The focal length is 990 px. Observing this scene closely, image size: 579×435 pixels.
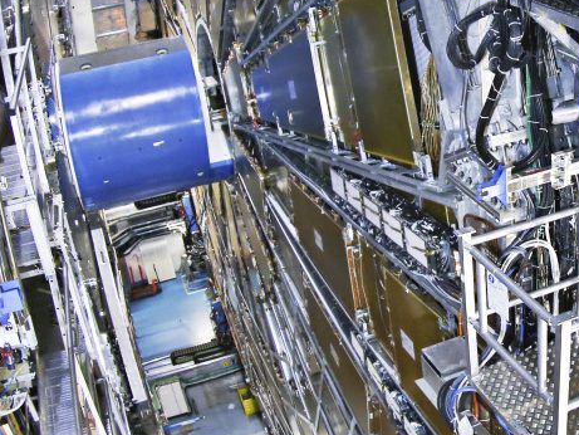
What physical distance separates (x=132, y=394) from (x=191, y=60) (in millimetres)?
2735

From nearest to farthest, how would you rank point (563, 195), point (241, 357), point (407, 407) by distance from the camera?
point (563, 195)
point (407, 407)
point (241, 357)

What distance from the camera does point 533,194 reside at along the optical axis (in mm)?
4564

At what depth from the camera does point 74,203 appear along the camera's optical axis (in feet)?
24.8

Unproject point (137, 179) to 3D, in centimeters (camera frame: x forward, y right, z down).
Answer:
(737, -102, -28)

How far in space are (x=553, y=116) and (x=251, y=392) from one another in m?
7.46

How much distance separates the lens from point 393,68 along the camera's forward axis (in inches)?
204

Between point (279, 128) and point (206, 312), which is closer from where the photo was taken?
point (279, 128)

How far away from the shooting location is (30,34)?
286 inches

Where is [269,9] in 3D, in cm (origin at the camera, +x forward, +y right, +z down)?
(685, -12, -141)

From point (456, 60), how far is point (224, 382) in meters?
7.77

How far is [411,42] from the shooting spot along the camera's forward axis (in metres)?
5.01

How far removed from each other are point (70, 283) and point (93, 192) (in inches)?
39.5

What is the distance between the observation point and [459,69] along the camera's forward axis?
4531mm

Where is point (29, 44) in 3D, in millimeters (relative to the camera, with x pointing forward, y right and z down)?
(6486, -1527, -1061)

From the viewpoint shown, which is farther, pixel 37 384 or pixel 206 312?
pixel 206 312

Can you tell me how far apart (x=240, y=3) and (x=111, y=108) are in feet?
4.25

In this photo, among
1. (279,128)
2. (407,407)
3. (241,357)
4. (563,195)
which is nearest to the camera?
(563,195)

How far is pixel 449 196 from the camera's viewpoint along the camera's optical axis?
4.84m

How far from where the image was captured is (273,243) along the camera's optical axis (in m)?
7.59

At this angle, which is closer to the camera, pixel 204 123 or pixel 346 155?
pixel 346 155

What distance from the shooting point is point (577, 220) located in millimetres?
4567

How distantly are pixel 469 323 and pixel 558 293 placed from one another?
17.5 inches
